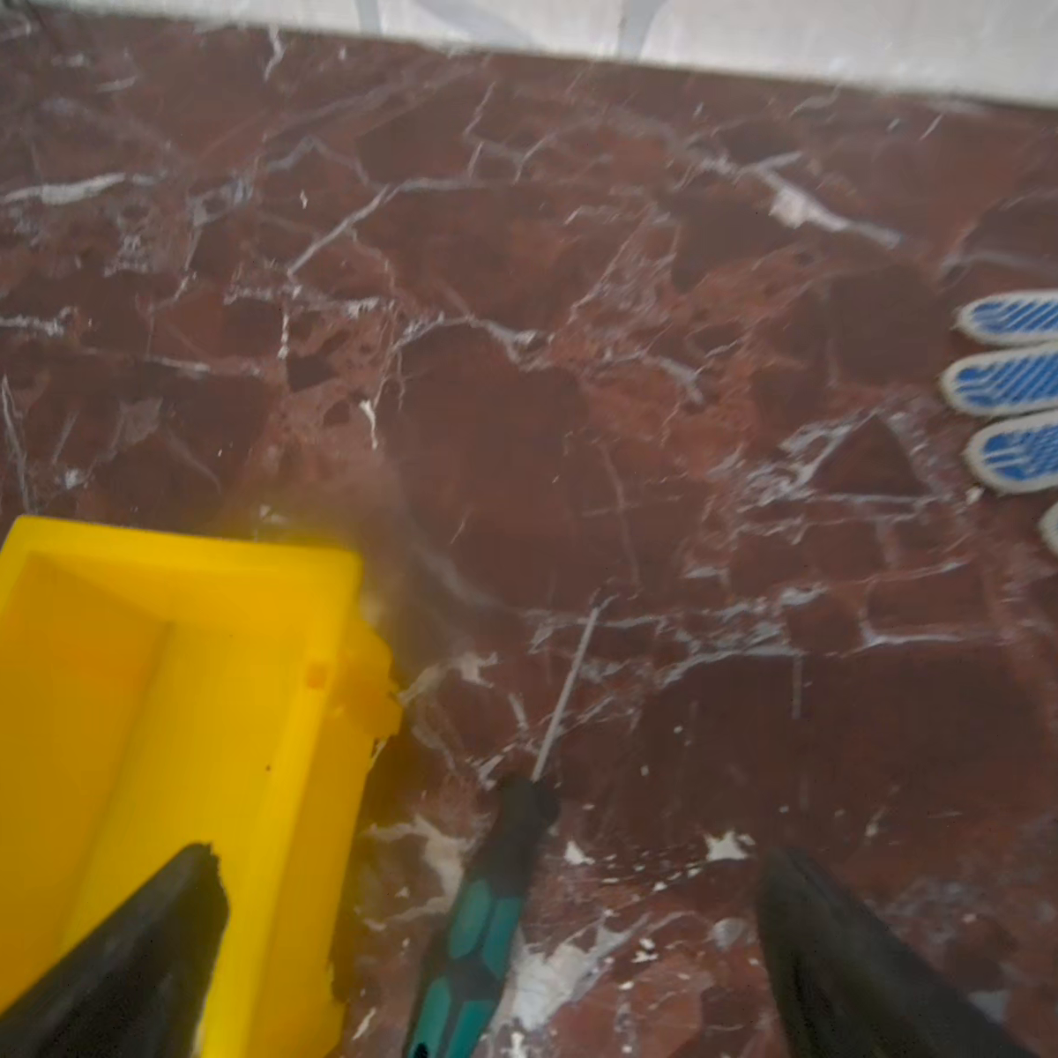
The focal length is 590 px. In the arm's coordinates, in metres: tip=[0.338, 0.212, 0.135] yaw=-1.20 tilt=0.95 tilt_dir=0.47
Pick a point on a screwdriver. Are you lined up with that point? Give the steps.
Screwdriver: pixel (473, 933)
Going straight down, the gripper lands at: (543, 868)
Offset right in the image ≈ -0.020 m
Offset up in the image ≈ -0.016 m
Image right, in the arm's axes = (cos(yaw), sin(yaw)) = (cos(-1.20), sin(-1.20)) = (0.362, -0.932)
Image up, in the arm's axes = (-sin(yaw), cos(yaw)) = (0.932, 0.362)
Move = offset right × image right + offset up × image up = -0.020 × (0.362, -0.932) + (-0.016) × (0.932, 0.362) = (-0.022, 0.013) m
New position = tip + move = (0.338, 0.212) + (-0.022, 0.013) = (0.316, 0.225) m
Distance to move = √((-0.022)² + 0.013²) = 0.026 m
Lined up (within 0.02 m)? 0.026 ≥ 0.02, so no
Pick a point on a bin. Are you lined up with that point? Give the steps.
Bin: pixel (96, 760)
Going straight down, the gripper lands at: (543, 868)
Offset right in the image ≈ -0.170 m
Offset up in the image ≈ 0.033 m
Image right, in the arm's axes = (cos(yaw), sin(yaw)) = (cos(-1.20), sin(-1.20)) = (0.362, -0.932)
Image up, in the arm's axes = (-sin(yaw), cos(yaw)) = (0.932, 0.362)
Move = offset right × image right + offset up × image up = -0.170 × (0.362, -0.932) + 0.033 × (0.932, 0.362) = (-0.031, 0.170) m
New position = tip + move = (0.338, 0.212) + (-0.031, 0.170) = (0.307, 0.382) m
Distance to move = √((-0.031)² + 0.170²) = 0.173 m
Lined up (within 0.02 m)? 0.173 ≥ 0.02, so no
